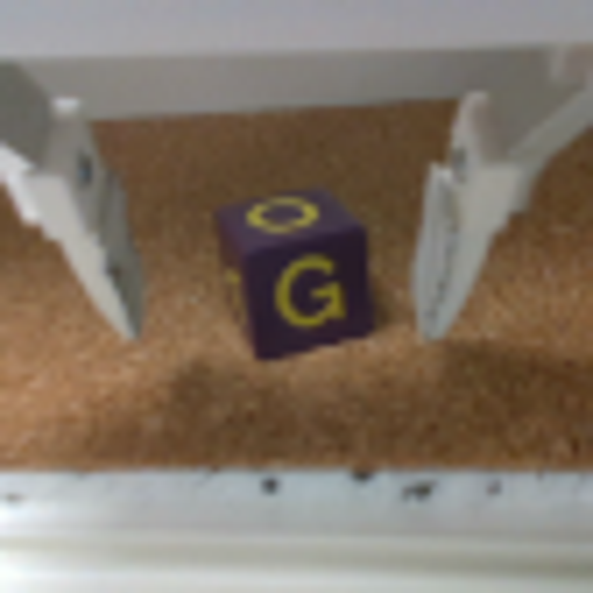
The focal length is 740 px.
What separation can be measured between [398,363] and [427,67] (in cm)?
26.8

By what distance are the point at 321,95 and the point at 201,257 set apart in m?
0.20

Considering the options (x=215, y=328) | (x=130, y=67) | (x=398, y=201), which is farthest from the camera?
(x=130, y=67)

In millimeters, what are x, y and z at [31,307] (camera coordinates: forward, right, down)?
(232, -85, 3)

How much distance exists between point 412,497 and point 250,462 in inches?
1.43

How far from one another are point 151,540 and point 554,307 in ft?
0.41

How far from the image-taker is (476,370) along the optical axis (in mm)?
186

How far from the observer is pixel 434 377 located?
0.18 meters

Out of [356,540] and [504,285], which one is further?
[504,285]

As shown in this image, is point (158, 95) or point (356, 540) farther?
point (158, 95)

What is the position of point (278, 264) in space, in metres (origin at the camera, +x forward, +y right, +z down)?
(0.182, -0.006, -0.008)

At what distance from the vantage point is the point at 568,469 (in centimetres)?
15.6

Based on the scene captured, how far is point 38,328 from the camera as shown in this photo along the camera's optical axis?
22.1 centimetres

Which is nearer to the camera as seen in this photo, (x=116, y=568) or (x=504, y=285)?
(x=116, y=568)

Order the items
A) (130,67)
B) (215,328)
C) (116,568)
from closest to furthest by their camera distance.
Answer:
(116,568) → (215,328) → (130,67)

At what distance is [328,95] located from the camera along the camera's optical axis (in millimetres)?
423

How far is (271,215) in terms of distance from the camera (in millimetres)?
195

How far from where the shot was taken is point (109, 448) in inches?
6.77

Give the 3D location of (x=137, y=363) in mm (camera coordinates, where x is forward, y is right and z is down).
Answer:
(200, -45, 18)

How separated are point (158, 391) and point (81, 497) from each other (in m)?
0.03

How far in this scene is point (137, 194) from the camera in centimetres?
31.5

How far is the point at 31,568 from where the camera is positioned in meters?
0.16

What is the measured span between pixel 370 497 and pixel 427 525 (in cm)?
1.3
